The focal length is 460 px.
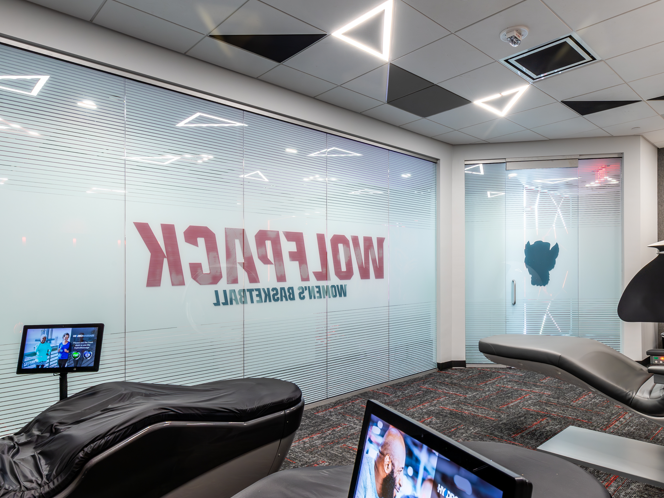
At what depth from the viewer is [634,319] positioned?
291 cm

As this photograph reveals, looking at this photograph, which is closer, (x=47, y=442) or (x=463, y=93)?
(x=47, y=442)

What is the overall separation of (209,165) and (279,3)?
1351 mm

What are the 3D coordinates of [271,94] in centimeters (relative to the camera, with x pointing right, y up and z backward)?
(-50, 131, -401)

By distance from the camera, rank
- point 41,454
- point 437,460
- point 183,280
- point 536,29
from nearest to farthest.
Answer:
point 437,460
point 41,454
point 536,29
point 183,280

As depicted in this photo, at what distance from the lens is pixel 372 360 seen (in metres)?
4.74

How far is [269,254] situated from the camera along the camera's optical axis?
13.0 ft

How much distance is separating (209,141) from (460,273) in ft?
11.1

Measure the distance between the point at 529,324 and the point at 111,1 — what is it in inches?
203

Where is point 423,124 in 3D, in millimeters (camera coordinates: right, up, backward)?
(1009, 1359, -4966)

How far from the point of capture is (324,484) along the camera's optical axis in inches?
52.7

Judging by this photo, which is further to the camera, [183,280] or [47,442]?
[183,280]

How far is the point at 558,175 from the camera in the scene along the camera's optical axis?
544 cm

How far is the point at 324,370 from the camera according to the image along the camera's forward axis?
4304 mm

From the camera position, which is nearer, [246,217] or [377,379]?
[246,217]

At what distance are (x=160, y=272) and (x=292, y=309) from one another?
1.16 metres

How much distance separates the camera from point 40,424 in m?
2.03

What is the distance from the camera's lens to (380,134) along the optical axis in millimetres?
4908

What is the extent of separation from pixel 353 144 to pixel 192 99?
1665mm

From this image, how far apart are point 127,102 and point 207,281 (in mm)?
1349

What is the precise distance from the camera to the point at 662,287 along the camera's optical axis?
2861 millimetres

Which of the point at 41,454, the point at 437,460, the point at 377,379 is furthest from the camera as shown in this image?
the point at 377,379

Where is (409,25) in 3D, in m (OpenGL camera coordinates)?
(0.50, 1.43, -2.92)
